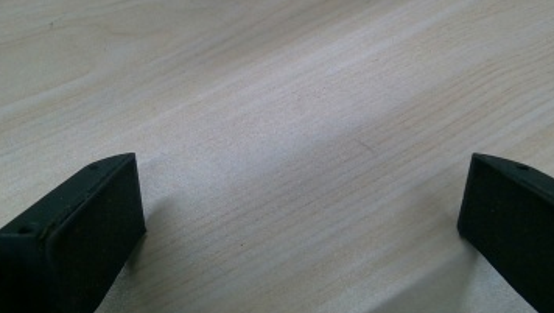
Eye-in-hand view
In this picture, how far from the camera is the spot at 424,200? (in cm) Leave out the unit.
10
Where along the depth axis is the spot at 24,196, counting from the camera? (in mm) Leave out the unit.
101
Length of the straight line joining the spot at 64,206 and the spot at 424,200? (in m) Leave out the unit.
0.09
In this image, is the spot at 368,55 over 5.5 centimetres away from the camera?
yes
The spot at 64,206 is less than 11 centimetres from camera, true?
yes
